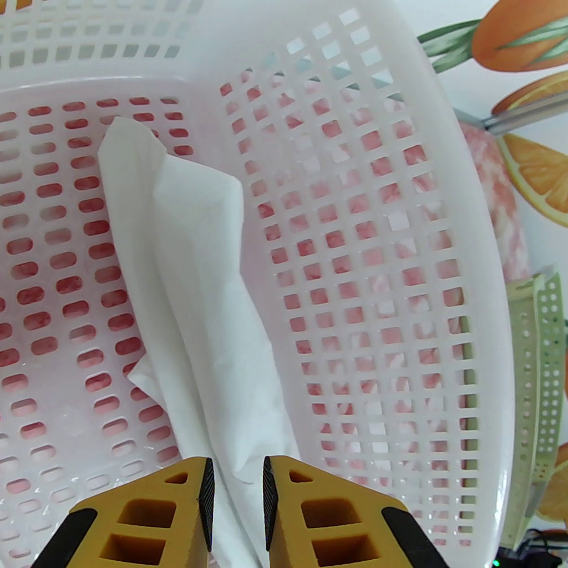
For alignment with the white basket at (480, 310), would you move the gripper left or right? If it isn't there, say 'NOT_FOUND'.
Right

